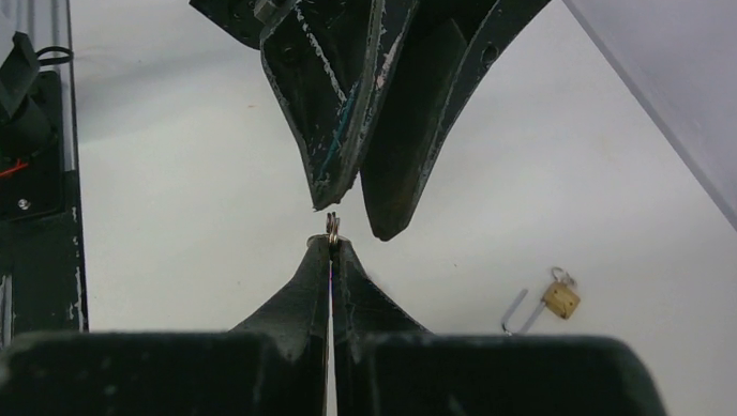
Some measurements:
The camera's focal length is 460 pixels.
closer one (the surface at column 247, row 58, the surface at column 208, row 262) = surface at column 208, row 262
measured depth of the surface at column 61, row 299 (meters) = 0.423
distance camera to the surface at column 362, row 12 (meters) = 0.168
